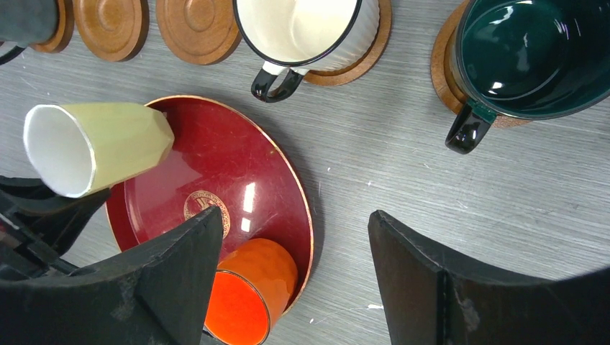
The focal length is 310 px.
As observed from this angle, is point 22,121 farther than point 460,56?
Yes

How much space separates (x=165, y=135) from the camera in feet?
1.09

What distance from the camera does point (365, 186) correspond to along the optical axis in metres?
0.32

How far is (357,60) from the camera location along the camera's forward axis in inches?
10.80

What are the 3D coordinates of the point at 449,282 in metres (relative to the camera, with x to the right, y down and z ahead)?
(0.033, 0.024, 0.069)

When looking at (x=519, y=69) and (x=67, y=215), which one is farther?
(x=67, y=215)

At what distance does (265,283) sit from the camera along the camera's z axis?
0.30 m

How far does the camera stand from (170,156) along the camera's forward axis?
1.290 ft

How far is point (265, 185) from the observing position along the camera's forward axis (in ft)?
1.16

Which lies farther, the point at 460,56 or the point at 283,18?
the point at 283,18

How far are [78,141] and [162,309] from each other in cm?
28.1

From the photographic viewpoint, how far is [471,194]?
0.28m

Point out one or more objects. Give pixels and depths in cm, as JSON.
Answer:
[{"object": "dark teal cup", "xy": [529, 54], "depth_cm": 23.6}]

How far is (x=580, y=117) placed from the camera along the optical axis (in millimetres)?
241

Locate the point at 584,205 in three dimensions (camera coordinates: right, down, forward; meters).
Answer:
(0.234, 0.024, 0.254)

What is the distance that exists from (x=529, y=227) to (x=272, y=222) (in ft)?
0.83

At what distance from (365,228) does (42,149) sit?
0.32 meters

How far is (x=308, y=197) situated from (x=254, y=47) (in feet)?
0.58
